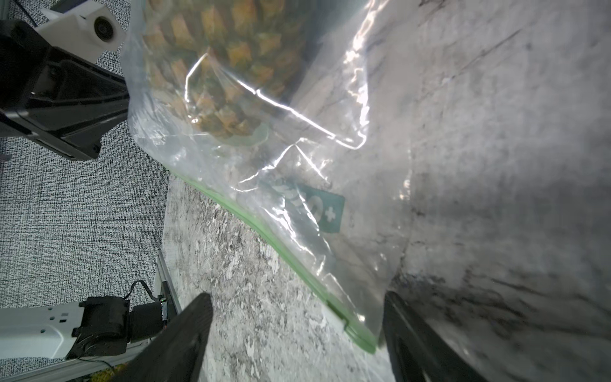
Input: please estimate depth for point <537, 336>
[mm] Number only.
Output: 63
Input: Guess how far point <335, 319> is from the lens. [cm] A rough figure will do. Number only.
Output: 12
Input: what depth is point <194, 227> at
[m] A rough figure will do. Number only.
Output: 0.38
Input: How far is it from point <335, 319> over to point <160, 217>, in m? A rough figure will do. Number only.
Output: 0.78
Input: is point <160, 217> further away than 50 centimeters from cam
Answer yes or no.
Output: Yes.
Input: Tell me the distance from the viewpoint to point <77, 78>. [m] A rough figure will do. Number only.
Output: 0.17
